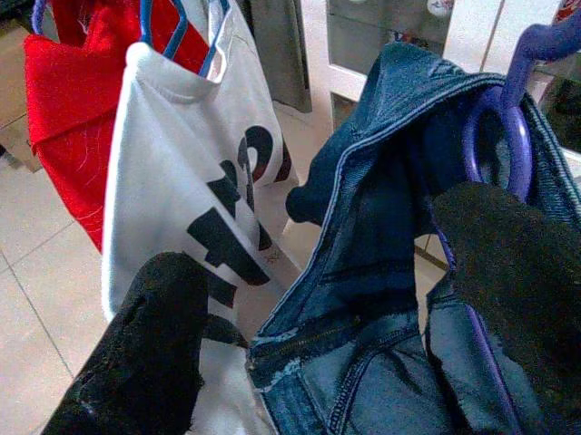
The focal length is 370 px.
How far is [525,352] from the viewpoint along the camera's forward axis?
0.233ft

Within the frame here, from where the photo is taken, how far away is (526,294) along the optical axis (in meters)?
0.069

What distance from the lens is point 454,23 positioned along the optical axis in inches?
16.92

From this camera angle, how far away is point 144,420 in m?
0.063

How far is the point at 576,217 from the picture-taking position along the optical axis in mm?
116

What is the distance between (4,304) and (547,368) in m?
1.079

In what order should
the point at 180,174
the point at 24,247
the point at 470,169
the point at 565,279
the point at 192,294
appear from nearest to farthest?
1. the point at 565,279
2. the point at 192,294
3. the point at 470,169
4. the point at 180,174
5. the point at 24,247

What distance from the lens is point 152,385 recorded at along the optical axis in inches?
2.66

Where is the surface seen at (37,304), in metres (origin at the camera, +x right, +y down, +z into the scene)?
(-0.591, 0.218, 0.853)

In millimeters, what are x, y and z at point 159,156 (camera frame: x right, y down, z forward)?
(-72, -31, 202)

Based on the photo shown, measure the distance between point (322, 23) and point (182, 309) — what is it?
62.0 centimetres

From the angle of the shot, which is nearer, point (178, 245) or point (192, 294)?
point (192, 294)

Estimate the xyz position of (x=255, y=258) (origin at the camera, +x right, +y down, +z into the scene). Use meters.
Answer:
(-0.028, 0.038, 0.299)

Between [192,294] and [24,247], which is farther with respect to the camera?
[24,247]

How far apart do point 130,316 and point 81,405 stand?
1.8cm

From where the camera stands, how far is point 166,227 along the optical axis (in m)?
0.219

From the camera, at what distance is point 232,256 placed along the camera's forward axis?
277 mm

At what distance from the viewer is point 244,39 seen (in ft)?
1.096

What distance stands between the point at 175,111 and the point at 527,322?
0.202 metres

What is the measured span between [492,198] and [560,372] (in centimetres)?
4.0

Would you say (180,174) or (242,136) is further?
(242,136)

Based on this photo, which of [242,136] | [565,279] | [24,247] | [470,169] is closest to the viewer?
[565,279]

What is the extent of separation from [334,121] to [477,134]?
574mm
